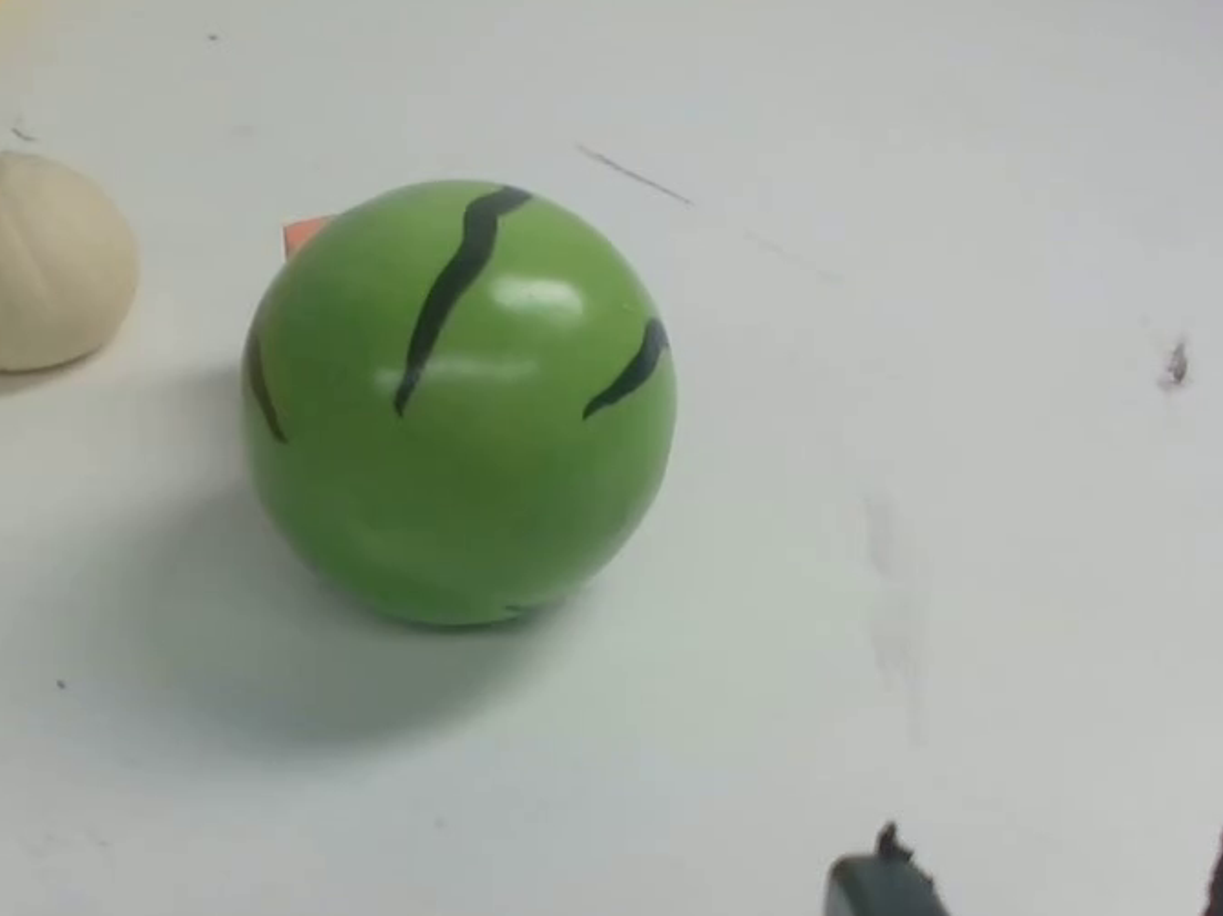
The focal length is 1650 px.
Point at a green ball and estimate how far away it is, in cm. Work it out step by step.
Location: (455, 371)
Endpoints: (459, 181), (459, 624)
Size in pixels = 624 - 181 = 443 px
Physical size: about 7.4 cm
Distance = focal length * physical size / size in pixels = 1650 * 7.4 / 443 = 27.6 cm
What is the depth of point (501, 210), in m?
0.269
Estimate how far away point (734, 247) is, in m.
0.394
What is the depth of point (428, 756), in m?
0.283
